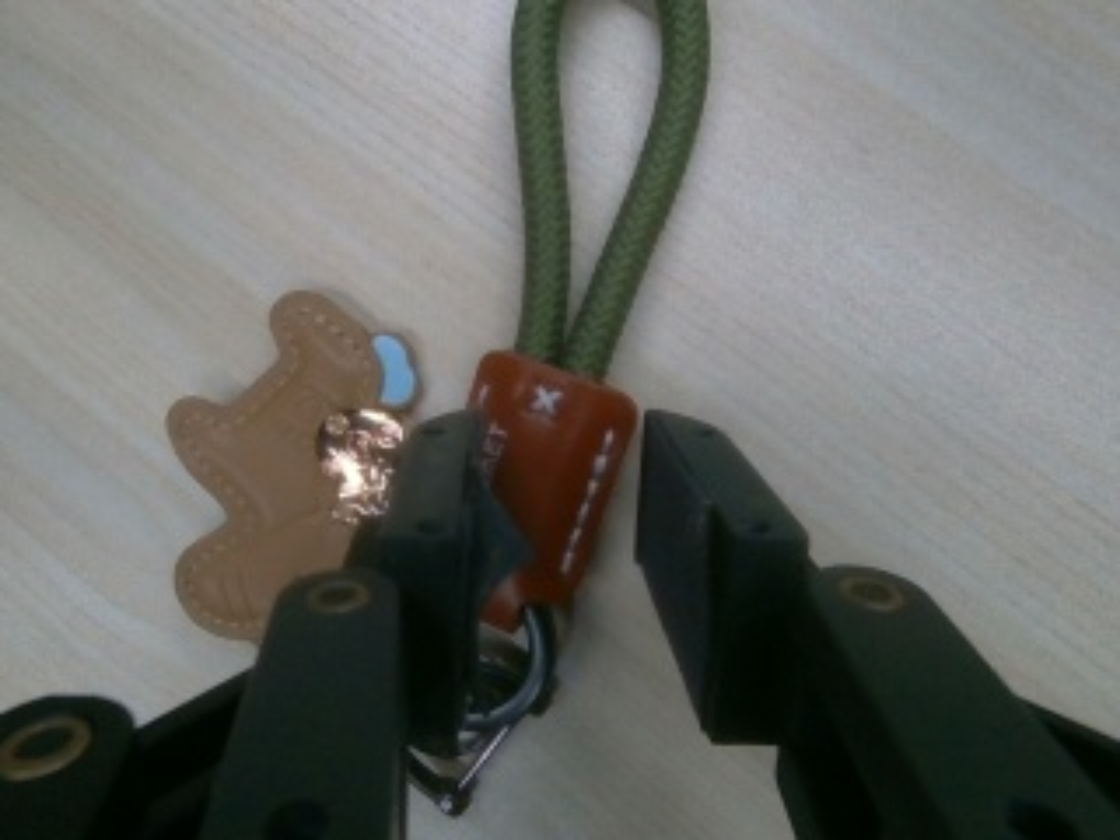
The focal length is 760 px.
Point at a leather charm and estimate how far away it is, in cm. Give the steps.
Location: (278, 463)
Opposite edges: (176, 565), (401, 340)
Span in pixels = sqrt((401 - 176)^2 + (565 - 340)^2) = 318 px
Physical span ≈ 5.4 cm
Distance = focal length * physical span / span in pixels = 760 * 5.4 / 318 = 12.9 cm
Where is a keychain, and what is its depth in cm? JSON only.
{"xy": [547, 463], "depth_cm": 9.9}
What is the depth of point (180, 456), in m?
0.126
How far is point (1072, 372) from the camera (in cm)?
10.6
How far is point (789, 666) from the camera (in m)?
0.068
